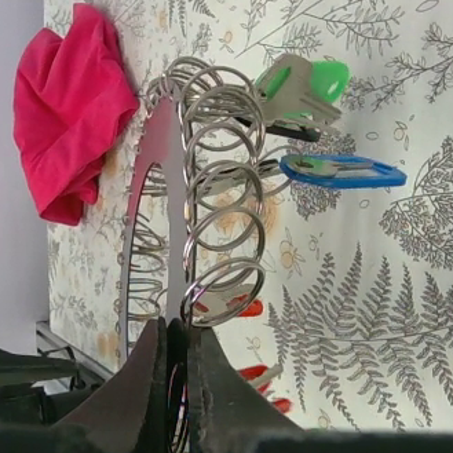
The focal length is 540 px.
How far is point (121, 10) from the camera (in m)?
0.534
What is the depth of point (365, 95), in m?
0.279
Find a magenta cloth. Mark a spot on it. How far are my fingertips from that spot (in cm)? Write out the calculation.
Where the fingertips would meet: at (181, 329), depth ≈ 14.9 cm
Magenta cloth: at (76, 101), depth ≈ 56.0 cm
Forward = object depth − fingertip depth = 56.0 − 14.9 = 41.1 cm
Right of the fingertips ≈ -11.1 cm
Down from the fingertips ≈ -18.6 cm
Distance = √(forward² + right² + down²) = √(41.1² + (-11.1)² + (-18.6)²) = 46.5 cm
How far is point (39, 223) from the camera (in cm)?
86.2
